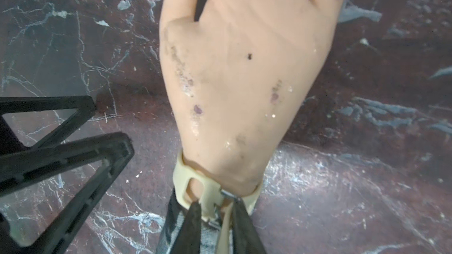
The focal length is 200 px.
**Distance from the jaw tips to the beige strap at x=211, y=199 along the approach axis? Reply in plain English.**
Ignoring sideways offset, the beige strap at x=211, y=199 is ahead of the fingertips along the tool axis by 0.006 m.

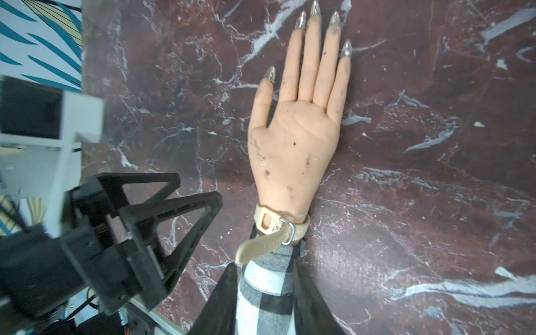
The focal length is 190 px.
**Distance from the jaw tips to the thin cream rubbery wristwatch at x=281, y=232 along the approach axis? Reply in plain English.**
Ignoring sideways offset, the thin cream rubbery wristwatch at x=281, y=232 is ahead of the fingertips along the tool axis by 0.052 m.

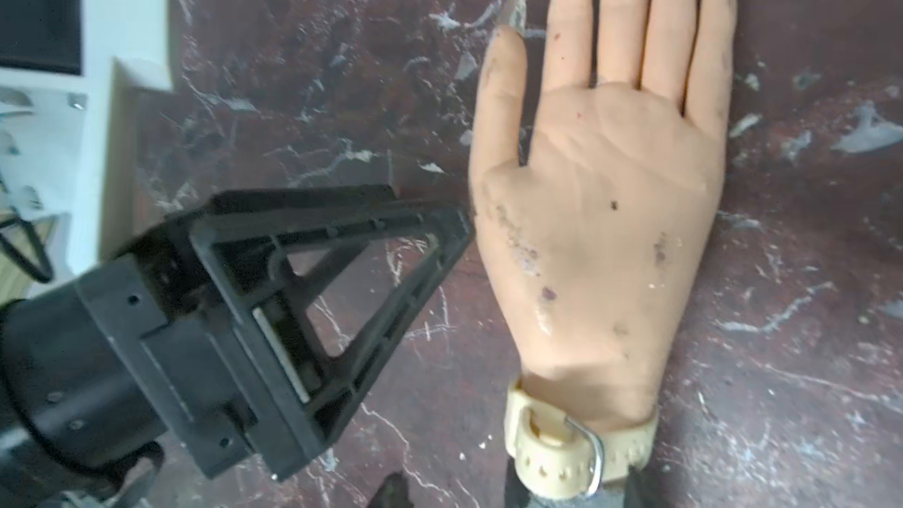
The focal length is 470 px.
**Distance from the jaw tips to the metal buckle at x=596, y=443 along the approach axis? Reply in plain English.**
Ignoring sideways offset, the metal buckle at x=596, y=443 is ahead of the fingertips along the tool axis by 0.042 m.

